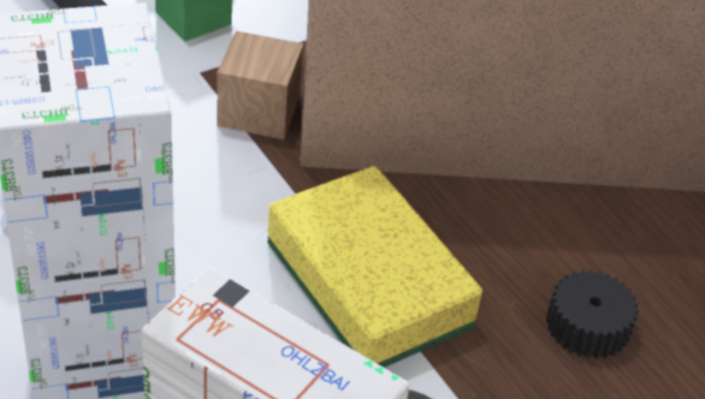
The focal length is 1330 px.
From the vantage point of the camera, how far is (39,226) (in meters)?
0.540

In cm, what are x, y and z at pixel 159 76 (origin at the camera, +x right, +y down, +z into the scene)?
(-7.6, -4.9, 52.8)

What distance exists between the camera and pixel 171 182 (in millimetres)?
540

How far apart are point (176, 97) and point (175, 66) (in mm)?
32

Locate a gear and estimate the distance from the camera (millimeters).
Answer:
(592,314), 724 millimeters

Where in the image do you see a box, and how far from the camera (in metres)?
(84, 213), 0.541 metres

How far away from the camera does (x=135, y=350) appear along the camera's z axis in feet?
1.997

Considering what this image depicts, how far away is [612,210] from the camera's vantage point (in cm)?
81.3

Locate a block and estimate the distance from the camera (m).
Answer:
[259,84], 0.809 m

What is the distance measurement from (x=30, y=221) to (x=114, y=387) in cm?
11.9

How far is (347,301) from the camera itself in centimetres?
70.2

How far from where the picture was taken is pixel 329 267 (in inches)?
28.27

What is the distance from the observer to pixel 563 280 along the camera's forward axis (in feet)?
2.427

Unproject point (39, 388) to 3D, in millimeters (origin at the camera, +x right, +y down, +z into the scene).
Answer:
(-143, 87, 611)

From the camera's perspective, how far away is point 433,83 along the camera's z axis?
2.534ft
